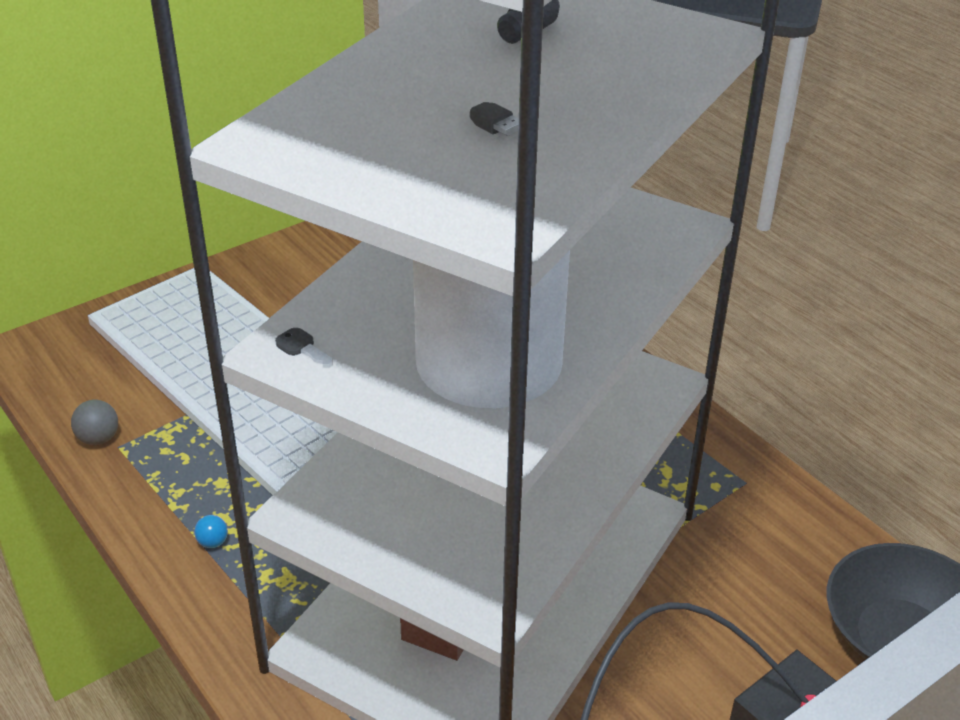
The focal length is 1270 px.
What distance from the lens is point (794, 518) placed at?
1058 millimetres

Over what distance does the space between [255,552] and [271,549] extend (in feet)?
0.641

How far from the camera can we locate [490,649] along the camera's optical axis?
2.504 feet

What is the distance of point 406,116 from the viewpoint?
0.692 metres

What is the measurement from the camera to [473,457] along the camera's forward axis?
68.8 cm

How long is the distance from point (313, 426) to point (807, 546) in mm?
429

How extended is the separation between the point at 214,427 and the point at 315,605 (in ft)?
0.738

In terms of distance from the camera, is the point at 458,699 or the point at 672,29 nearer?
the point at 672,29

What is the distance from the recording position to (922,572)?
0.987 m

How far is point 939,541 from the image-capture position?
1990mm

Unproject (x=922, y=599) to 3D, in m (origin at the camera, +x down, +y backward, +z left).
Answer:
(0.185, -0.984, -0.342)

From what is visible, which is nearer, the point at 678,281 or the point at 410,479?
the point at 678,281

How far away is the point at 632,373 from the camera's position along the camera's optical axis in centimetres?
96.1

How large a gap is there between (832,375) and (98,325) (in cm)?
146.9

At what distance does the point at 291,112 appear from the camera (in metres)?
0.694

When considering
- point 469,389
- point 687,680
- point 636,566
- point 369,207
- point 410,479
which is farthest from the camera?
point 636,566

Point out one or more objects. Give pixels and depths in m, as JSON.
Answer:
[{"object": "key", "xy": [300, 345], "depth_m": 0.755}, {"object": "ball", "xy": [211, 531], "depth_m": 1.009}]

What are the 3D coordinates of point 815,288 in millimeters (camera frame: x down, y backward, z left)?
(-141, -2502, -660)
